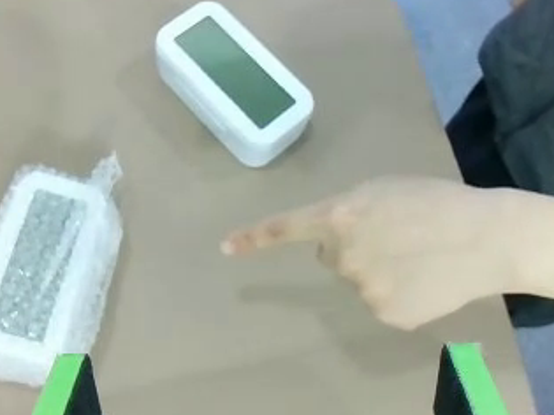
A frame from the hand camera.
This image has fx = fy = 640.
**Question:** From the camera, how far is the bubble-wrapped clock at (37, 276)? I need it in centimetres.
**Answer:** 41.8 centimetres.

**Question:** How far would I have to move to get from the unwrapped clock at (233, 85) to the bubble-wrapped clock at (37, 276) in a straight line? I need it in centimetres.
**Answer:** 21.1 centimetres.

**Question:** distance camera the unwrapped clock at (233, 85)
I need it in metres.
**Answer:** 0.502 metres.

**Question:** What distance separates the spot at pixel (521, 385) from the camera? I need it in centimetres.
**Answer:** 50.1 centimetres.

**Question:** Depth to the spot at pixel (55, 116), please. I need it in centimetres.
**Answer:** 52.2 centimetres.

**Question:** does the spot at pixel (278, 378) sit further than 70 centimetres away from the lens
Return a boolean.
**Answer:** False

